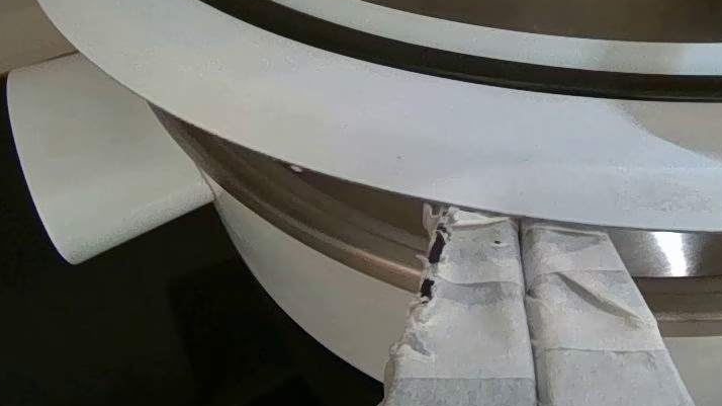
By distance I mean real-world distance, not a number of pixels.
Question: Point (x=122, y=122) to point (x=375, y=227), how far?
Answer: About 0.103 meters

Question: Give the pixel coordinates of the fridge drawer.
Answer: Not in view

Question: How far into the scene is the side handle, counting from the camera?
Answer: About 0.208 meters

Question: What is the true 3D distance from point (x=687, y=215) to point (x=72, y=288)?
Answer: About 0.259 meters

